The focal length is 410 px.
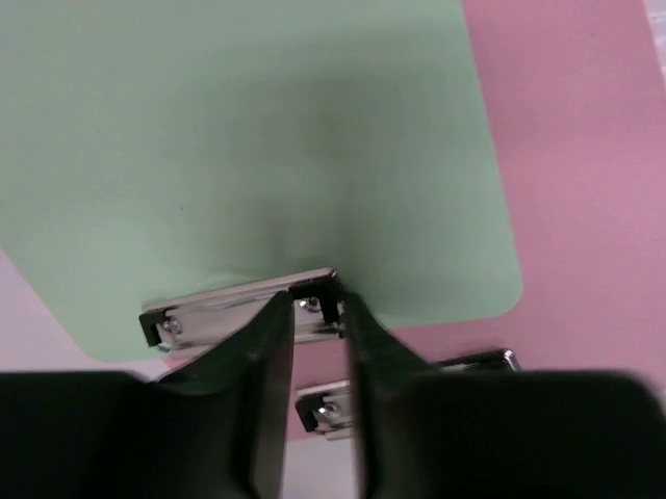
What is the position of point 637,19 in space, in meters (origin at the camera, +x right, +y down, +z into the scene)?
(0.063, -0.050, 0.085)

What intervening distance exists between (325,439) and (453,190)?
14.3 cm

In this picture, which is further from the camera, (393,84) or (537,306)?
(537,306)

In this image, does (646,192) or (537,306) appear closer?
(646,192)

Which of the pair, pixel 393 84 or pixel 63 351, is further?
pixel 63 351

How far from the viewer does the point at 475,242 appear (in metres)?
0.122

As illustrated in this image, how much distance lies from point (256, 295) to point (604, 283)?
0.114 metres

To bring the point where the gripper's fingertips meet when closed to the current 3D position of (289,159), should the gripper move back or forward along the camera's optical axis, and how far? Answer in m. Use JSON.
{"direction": "back", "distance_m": 0.023}

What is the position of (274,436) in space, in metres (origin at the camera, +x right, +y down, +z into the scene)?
(-0.016, 0.046, 0.104)

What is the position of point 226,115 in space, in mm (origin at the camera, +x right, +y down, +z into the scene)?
(-34, -43, 126)

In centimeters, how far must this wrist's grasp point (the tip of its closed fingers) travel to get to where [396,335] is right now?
3.1

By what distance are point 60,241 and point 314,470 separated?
171 mm

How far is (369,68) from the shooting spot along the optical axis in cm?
10.6

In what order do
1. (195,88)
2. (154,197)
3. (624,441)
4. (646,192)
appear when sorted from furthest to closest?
(154,197)
(195,88)
(646,192)
(624,441)

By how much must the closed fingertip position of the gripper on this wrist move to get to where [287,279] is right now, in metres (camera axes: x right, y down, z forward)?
(-0.012, -0.008, -0.001)

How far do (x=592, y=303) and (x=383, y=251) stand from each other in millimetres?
64

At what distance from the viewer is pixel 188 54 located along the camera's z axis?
11.9 centimetres

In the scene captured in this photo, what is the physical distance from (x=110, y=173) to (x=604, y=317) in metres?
0.176

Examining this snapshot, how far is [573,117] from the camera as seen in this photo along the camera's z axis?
97 millimetres

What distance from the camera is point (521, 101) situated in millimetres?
99

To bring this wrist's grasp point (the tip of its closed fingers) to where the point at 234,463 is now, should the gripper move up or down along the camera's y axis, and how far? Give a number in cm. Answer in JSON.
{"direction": "down", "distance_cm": 1.8}

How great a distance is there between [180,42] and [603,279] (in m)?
0.140

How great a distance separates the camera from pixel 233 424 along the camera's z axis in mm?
65

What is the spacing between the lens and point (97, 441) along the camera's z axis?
1.36 inches

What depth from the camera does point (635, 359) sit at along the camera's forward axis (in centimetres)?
12.6

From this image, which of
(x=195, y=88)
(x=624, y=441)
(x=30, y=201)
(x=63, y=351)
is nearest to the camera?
(x=624, y=441)

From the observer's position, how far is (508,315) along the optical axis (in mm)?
131
